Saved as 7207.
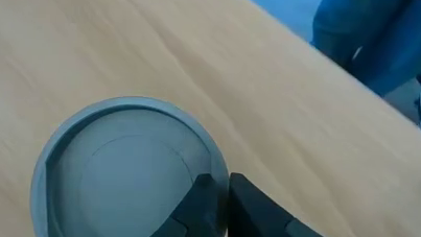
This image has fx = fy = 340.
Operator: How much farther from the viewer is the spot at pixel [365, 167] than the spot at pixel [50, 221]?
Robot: 5.8 cm.
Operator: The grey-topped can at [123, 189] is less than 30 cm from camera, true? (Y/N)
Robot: Y.
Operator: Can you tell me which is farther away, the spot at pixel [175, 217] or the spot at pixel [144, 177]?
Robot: The spot at pixel [144, 177].
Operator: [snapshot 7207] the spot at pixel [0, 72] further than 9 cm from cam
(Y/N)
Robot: Y.
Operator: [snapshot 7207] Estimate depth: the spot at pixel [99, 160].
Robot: 11.5 cm.
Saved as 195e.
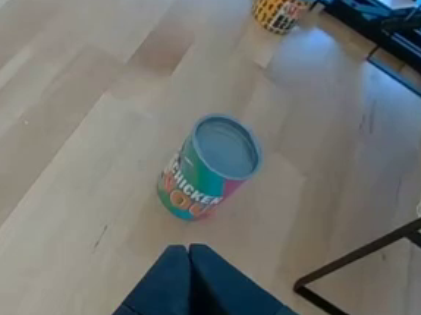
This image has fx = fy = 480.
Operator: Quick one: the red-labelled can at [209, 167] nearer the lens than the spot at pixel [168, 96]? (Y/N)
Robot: Y.
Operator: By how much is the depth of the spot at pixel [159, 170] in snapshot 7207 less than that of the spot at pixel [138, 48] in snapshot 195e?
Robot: 42.5 cm.
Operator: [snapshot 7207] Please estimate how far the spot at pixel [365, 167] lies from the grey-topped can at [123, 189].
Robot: 11.6 cm.
